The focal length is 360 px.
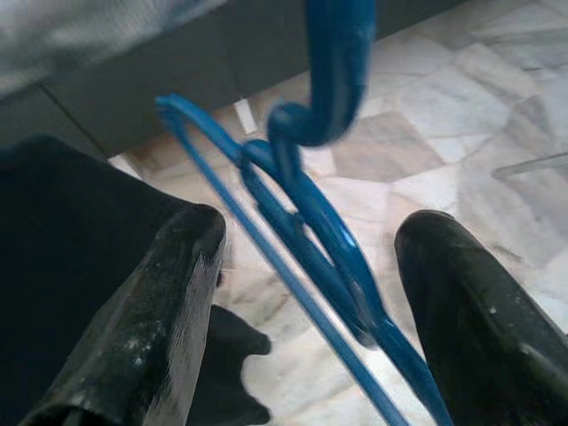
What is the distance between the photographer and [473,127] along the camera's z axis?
3.321 ft

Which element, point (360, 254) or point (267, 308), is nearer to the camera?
point (360, 254)

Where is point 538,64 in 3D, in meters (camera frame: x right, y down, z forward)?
(0.778, -0.467, 1.085)

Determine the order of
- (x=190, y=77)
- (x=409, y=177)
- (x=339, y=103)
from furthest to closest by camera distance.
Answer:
1. (x=409, y=177)
2. (x=190, y=77)
3. (x=339, y=103)

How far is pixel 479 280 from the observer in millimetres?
64

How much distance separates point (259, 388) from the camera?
0.779 metres

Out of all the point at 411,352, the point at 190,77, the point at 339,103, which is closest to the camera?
the point at 339,103

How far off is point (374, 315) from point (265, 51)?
87.0cm

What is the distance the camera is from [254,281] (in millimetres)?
903

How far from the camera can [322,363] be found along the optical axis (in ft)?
2.560

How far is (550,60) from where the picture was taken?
42.62 inches

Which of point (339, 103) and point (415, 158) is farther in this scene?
point (415, 158)

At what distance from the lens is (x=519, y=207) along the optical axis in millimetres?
877

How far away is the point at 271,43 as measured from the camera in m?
0.840

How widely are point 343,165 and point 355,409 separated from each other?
0.622 m

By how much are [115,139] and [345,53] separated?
0.934 meters

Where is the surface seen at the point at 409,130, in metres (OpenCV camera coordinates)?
(0.368, -0.252, 1.050)

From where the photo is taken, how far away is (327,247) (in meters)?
0.094

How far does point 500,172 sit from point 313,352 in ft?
2.193

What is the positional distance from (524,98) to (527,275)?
550 mm

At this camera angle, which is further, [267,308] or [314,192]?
[267,308]

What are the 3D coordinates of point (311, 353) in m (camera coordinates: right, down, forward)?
(0.060, 0.308, 0.794)

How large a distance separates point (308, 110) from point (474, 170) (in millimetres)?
1011
